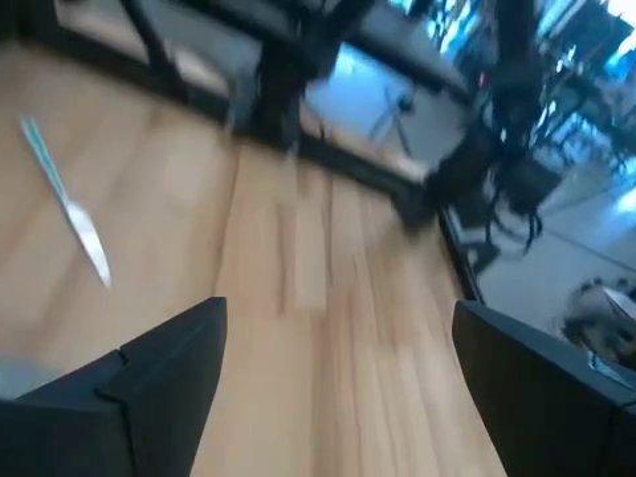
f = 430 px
Prompt: Depth check: which is nearer the camera, the surface at (634, 277) or the surface at (171, 363)?
Response: The surface at (171, 363)

Prompt: What distance separates the surface at (3, 204) from the camera? (in mm)
Response: 397 millimetres

Prompt: Estimate depth: the surface at (223, 213). (in mm)
Response: 539 millimetres

Prompt: Compute the depth difference, the surface at (326, 418) minus the surface at (172, 374). (in mm)
Response: 340 millimetres

Prompt: How far off is the surface at (357, 400) from whoever took this picture? (in mm)
Response: 444 millimetres

